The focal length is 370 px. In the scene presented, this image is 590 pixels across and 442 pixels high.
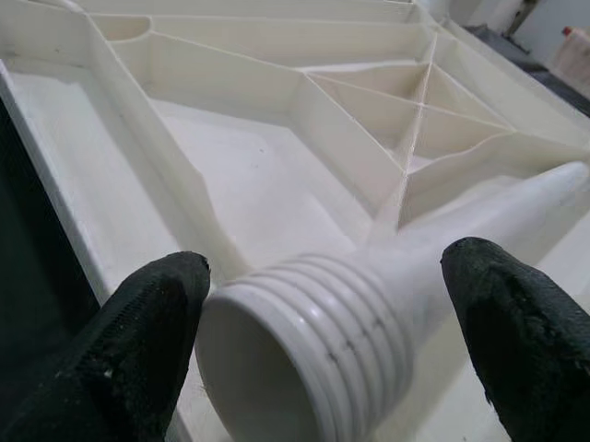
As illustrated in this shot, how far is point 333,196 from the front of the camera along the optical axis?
0.655 ft

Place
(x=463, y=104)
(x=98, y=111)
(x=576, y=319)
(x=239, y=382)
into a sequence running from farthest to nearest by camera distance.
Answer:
(x=463, y=104) > (x=98, y=111) > (x=239, y=382) > (x=576, y=319)

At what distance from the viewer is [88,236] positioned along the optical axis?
13.1 cm

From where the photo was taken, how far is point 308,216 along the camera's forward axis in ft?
0.603

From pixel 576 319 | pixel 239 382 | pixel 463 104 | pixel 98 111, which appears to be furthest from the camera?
pixel 463 104

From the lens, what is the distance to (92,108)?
0.584 feet

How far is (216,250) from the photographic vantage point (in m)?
0.147

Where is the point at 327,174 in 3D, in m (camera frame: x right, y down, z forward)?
(0.019, -0.024, 0.210)

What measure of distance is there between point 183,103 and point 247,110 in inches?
1.47

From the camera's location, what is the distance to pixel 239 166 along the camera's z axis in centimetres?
19.1

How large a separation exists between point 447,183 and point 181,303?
20.4 cm

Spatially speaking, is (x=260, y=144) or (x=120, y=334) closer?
(x=120, y=334)

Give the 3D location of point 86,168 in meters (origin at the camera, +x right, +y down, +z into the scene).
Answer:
(-0.085, -0.020, 0.152)

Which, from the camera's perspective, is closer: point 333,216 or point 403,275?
point 403,275

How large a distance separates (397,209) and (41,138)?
16.1 centimetres

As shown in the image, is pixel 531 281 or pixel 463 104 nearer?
pixel 531 281

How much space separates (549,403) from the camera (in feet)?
0.196

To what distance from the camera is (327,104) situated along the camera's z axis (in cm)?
22.1

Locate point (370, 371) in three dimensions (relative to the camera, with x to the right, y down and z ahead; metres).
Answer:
(0.016, 0.033, 0.080)

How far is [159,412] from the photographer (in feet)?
0.235

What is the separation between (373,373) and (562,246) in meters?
0.210

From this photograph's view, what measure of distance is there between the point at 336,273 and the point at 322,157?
0.454 feet

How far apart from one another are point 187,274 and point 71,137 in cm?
11.6
